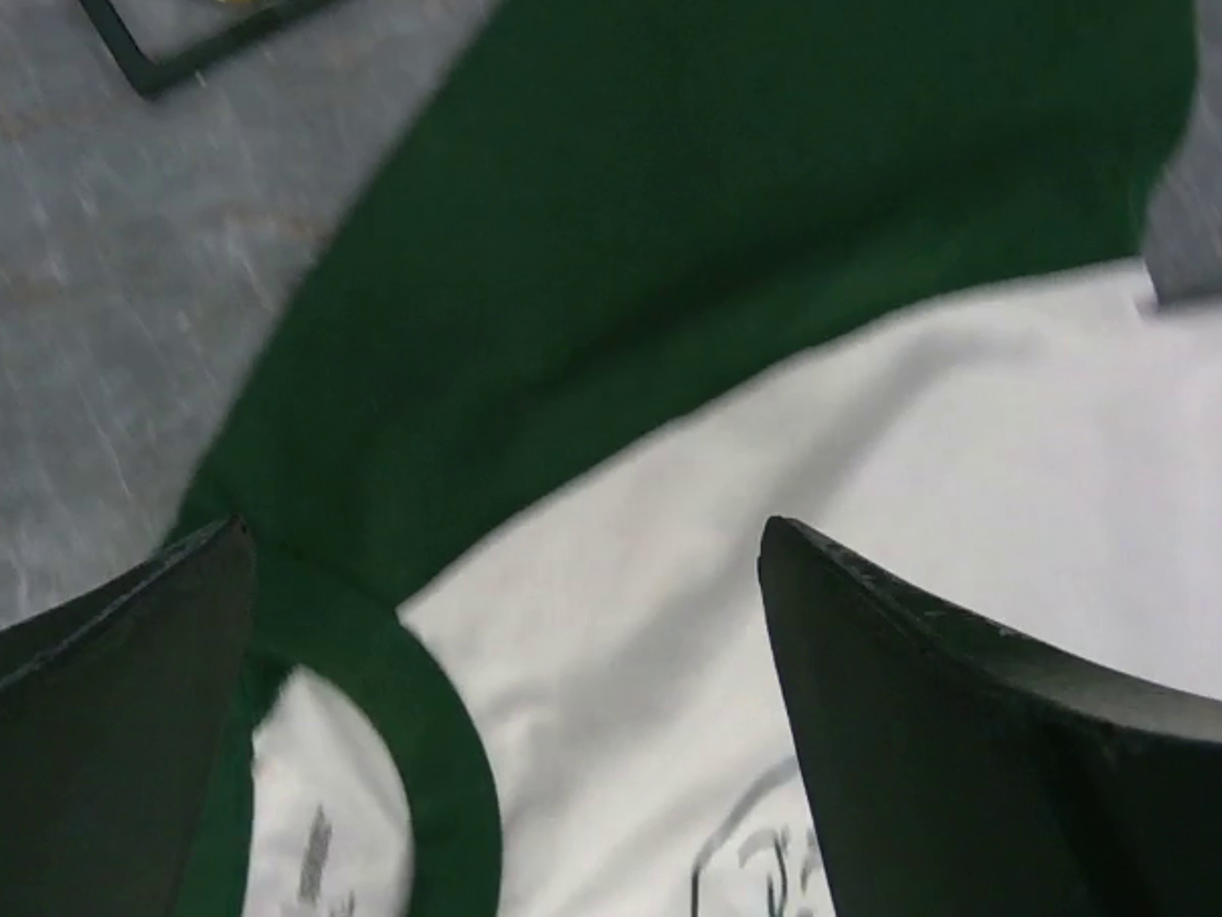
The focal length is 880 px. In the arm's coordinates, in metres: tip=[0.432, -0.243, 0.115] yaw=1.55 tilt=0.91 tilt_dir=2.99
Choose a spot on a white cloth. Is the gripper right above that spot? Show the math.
White cloth: pixel (1073, 452)
Where the gripper would land: (450, 507)
Gap right in the image ≈ 0.201 m
Gap up in the image ≈ 0.014 m
Image right, in the arm's axes = (cos(yaw), sin(yaw)) = (cos(1.55), sin(1.55)) = (0.021, 1.000)
Image up, in the arm's axes = (-sin(yaw), cos(yaw)) = (-1.000, 0.021)
Move = gap right × image right + gap up × image up = 0.201 × (0.021, 1.000) + 0.014 × (-1.000, 0.021) = (-0.010, 0.201) m
Goal = tip + move = (0.432, -0.243) + (-0.010, 0.201) = (0.422, -0.042) m
Length of the move = √((-0.010)² + 0.201²) = 0.201 m
Lined up (within 0.02 m)? 0.201 ≥ 0.02, so no
